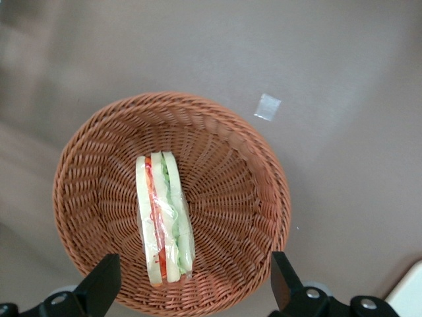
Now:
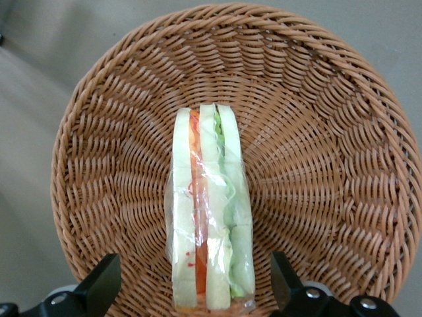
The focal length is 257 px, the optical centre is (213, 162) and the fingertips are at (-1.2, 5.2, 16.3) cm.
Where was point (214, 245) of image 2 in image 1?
[168, 248]
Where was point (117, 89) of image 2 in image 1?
[91, 148]
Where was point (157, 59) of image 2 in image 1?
[117, 126]
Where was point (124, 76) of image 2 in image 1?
[95, 140]
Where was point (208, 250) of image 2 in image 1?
[165, 251]
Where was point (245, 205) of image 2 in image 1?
[184, 221]
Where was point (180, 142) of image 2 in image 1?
[141, 185]
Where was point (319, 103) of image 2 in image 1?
[230, 141]
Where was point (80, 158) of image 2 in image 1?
[72, 198]
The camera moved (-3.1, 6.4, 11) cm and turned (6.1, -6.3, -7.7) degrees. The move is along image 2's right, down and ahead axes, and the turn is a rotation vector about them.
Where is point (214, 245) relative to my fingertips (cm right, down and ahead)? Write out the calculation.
In image 1: (168, 248)
Lens distortion: small
With the camera's turn undone = (168, 248) rotated by (-6.1, 6.3, 7.7) degrees = (182, 273)
Parallax in x = 182 - 214 = -32 px
Pixels from centre = 182 - 213 = -31 px
Depth = (focal length * move right - pixels from centre * move ahead) / parallax = (257 * (-3.1) - (-31) * 11) / (-32) = (-796.7 - (-341)) / (-32) = -455.7 / (-32) = 14.2 cm
Right of the camera = (x - centre x) * depth / focal length = (214 - 213) * 14.2 / 257 = 0.1 cm
Down from the camera = (y - centre y) * depth / focal length = (245 - 162) * 14.2 / 257 = 4.6 cm
From the fingertips = (right, down, depth) - fingertips = (0.1, 4.6, 14.2) - (-1.2, 5.2, 16.3) = (1.3, -0.6, -2.1) cm
Between the fingers? yes
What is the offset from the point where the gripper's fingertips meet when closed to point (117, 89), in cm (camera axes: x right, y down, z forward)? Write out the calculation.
In image 1: (91, 148)
Lens distortion: small
With the camera's turn undone = (91, 148) rotated by (-6.1, 6.3, 7.7) degrees = (125, 162)
Parallax in y = 162 - 89 = 73 px
Pixels from centre = 162 - 162 = 0 px
Depth = (focal length * move down - pixels from centre * move ahead) / parallax = (257 * 6.4 - 0 * 11) / 73 = (1644.8 - 0) / 73 = 1644.8 / 73 = 22.5 cm
Right of the camera = (x - centre x) * depth / focal length = (117 - 213) * 22.5 / 257 = -8.4 cm
Down from the camera = (y - centre y) * depth / focal length = (89 - 162) * 22.5 / 257 = -6.4 cm
From the fingertips = (right, down, depth) - fingertips = (-8.4, -6.4, 22.5) - (-1.2, 5.2, 16.3) = (-7.2, -11.6, 6.2) cm
Between the fingers? no
